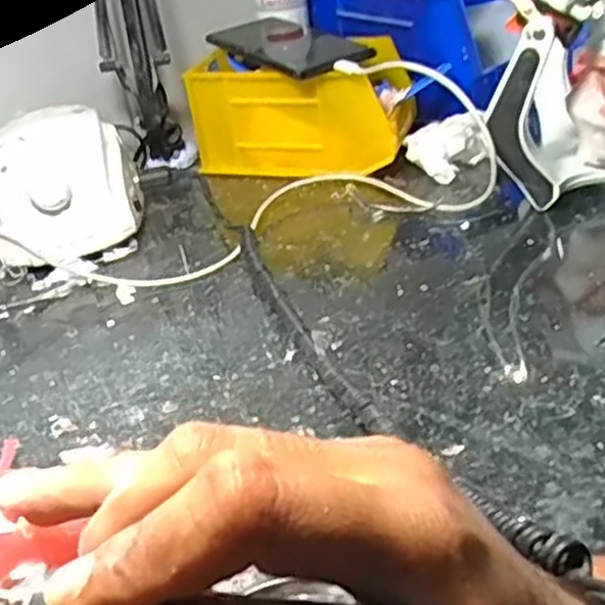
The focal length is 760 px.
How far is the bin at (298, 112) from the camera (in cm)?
63.4
